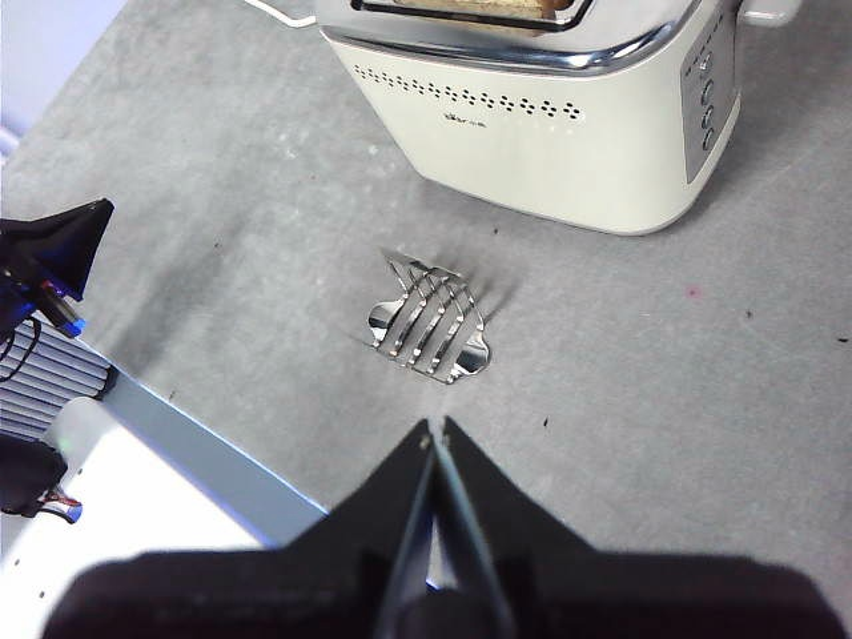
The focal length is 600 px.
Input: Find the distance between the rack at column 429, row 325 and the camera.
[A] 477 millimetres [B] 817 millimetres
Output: A
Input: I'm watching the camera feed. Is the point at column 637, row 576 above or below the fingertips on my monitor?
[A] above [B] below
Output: B
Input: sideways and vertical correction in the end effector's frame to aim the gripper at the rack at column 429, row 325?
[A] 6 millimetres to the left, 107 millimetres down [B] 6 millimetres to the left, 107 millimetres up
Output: A
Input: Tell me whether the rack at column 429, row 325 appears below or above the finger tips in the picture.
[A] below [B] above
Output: B
